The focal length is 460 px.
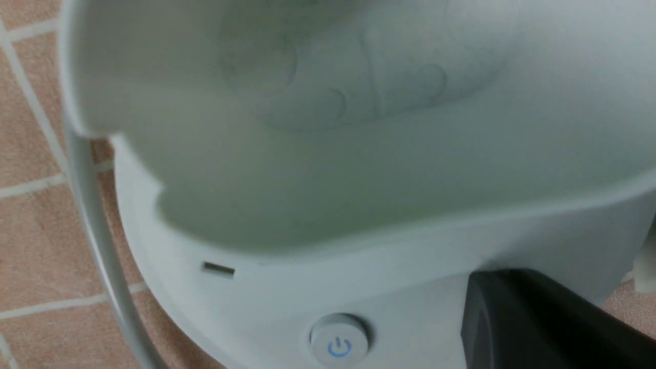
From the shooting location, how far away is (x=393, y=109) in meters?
0.107

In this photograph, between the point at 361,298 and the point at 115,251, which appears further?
the point at 115,251

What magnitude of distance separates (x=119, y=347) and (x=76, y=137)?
0.253 ft

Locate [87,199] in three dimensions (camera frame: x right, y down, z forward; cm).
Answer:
(-7.3, 0.3, 14.0)

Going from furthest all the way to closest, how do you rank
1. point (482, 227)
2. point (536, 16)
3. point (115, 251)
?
point (115, 251) → point (482, 227) → point (536, 16)

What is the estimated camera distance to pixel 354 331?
0.406 ft

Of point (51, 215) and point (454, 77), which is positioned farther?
point (51, 215)

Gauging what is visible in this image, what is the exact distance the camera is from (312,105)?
106 millimetres

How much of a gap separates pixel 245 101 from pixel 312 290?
0.053m

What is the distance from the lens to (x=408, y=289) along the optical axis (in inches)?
4.84

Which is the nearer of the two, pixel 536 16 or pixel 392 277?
pixel 536 16

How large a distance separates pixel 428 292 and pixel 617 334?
45 mm

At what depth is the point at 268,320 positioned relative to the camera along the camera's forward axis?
0.125 m

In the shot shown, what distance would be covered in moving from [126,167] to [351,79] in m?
0.059

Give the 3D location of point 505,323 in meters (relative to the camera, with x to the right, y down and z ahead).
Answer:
(0.036, 0.027, 0.095)

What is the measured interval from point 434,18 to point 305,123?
1.42 inches

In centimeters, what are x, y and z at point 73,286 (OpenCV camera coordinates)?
(-8.6, 3.2, 15.5)

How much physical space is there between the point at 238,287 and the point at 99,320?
0.229 feet

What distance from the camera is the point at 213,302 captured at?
0.123m

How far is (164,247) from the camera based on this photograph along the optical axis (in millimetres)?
118

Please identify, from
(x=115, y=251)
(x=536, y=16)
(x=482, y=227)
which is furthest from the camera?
(x=115, y=251)

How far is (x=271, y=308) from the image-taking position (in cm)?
12.4

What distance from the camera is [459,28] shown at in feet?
0.332
